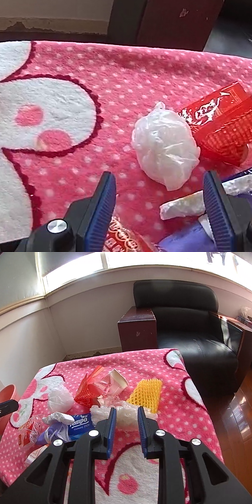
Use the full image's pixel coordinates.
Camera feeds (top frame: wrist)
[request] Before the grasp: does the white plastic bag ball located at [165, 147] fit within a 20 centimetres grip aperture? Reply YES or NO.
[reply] YES
